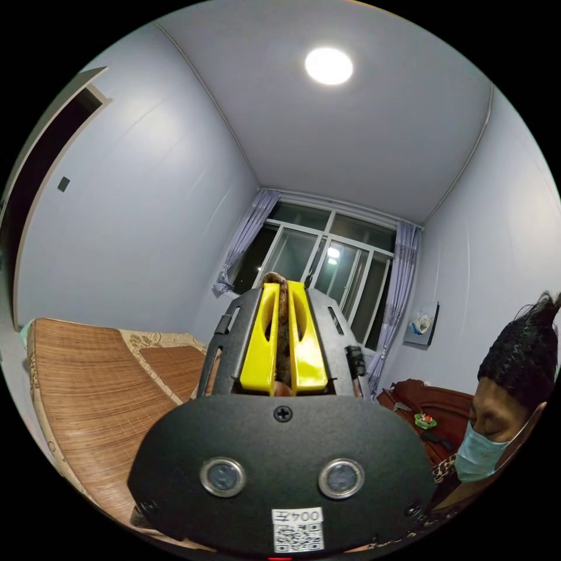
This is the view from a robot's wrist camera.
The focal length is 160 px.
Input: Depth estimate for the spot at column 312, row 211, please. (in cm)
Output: 305.8 cm.
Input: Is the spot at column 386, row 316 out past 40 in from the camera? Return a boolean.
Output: True
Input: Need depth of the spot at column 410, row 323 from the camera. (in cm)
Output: 197.4 cm.
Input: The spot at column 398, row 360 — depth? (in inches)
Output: 75.6 in.
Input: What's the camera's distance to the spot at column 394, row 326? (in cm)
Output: 211.3 cm.
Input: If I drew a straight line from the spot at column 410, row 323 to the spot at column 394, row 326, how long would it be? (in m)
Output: 0.261 m.
